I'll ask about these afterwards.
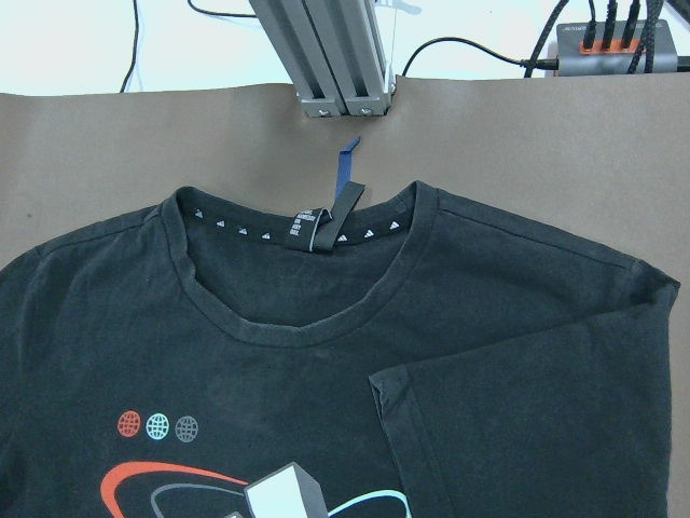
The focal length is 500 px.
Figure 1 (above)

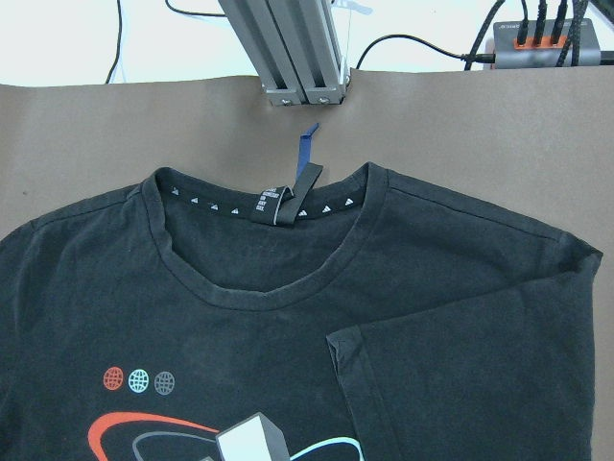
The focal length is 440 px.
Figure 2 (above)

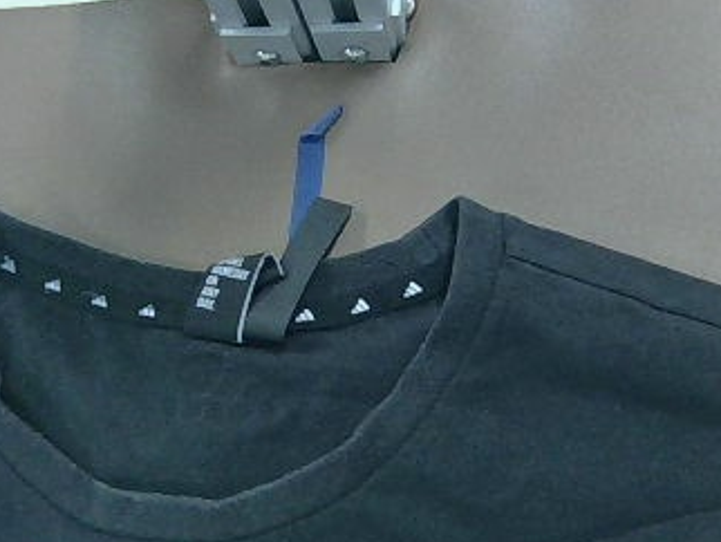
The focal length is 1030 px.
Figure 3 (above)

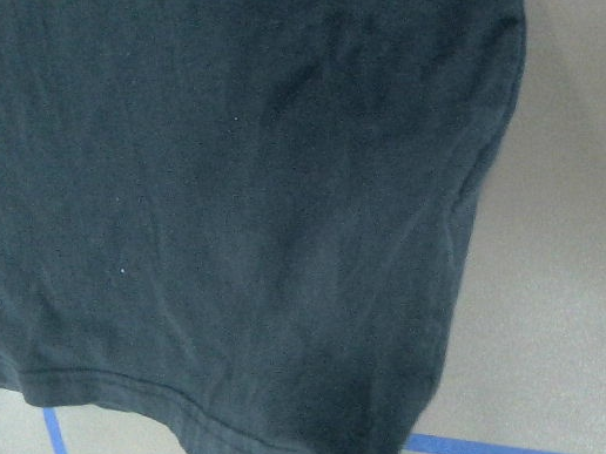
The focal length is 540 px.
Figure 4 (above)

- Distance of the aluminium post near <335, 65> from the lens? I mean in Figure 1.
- 326 mm.
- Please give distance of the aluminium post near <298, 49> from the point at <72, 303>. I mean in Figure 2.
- 285 mm.
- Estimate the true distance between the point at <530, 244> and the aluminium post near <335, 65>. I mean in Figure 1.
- 173 mm.
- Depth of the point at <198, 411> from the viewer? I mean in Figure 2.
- 340 mm.
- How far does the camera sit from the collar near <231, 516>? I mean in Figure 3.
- 340 mm.
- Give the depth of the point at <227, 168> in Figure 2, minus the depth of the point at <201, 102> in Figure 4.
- 162 mm.
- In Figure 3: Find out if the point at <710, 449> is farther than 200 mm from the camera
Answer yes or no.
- Yes.
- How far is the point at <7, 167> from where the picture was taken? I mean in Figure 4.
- 276 mm.
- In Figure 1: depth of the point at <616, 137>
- 341 mm.
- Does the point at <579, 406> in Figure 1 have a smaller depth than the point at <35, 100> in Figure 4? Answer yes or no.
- No.
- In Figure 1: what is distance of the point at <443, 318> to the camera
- 333 mm.
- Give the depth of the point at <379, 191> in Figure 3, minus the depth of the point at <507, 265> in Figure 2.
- 58 mm.
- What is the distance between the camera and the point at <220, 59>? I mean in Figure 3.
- 401 mm.
